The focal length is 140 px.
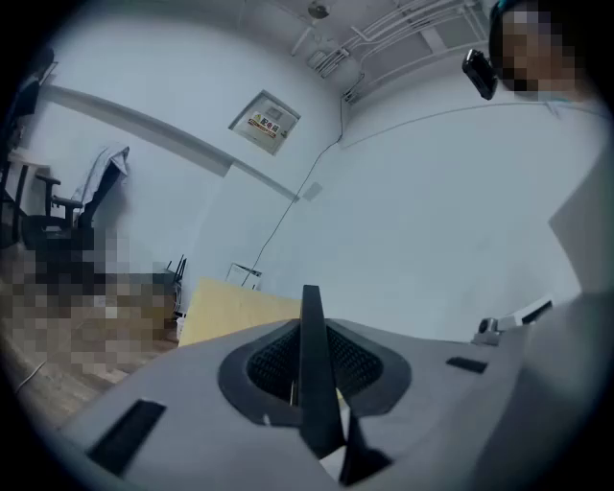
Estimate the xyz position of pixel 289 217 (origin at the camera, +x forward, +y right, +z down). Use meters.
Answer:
(1.314, -0.182, -0.262)

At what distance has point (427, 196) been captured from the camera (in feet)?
1.772

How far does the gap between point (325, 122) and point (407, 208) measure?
133.4cm

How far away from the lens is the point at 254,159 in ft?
3.368

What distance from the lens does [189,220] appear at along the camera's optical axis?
3.160ft

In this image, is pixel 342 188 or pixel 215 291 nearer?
pixel 215 291

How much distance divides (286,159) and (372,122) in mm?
867

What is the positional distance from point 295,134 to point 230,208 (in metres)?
0.894

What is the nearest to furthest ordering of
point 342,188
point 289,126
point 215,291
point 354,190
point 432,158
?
point 215,291 → point 432,158 → point 354,190 → point 342,188 → point 289,126

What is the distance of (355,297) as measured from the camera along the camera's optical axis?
645mm

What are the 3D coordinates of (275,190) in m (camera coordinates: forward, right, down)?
(1.215, -0.293, -0.488)

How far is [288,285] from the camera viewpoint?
3.570ft

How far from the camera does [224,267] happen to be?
1.099 meters

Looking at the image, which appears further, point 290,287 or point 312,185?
point 312,185

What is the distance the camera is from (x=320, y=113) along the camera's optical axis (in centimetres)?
120.8

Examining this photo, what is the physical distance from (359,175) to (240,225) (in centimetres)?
99.3

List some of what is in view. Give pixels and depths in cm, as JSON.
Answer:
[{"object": "framed wall sign", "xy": [265, 121], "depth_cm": 102.1}]

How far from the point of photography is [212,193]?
1.027m
